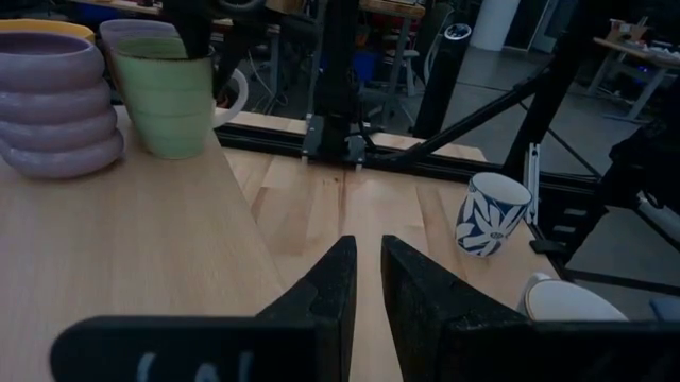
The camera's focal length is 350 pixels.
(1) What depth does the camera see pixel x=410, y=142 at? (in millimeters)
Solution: 820 millimeters.
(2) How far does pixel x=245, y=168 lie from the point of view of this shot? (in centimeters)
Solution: Somewhere near 62.8 centimeters.
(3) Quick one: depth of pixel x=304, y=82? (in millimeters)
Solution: I'd estimate 3401 millimeters.
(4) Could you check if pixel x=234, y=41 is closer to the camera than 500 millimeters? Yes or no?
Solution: Yes.
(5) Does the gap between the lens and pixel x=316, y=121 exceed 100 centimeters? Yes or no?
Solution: No.
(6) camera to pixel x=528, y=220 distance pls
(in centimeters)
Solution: 62.5 centimeters or so.
